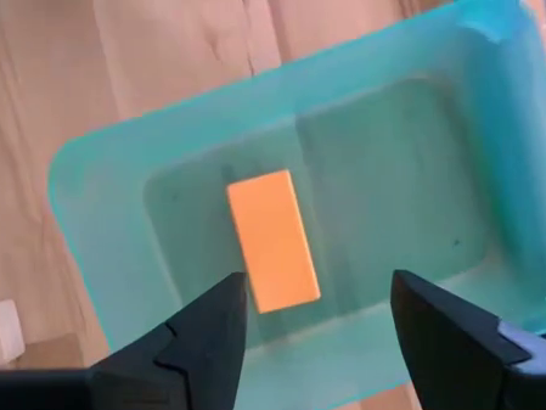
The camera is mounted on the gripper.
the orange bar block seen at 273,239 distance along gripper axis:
67 mm
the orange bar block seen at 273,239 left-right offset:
17 mm left
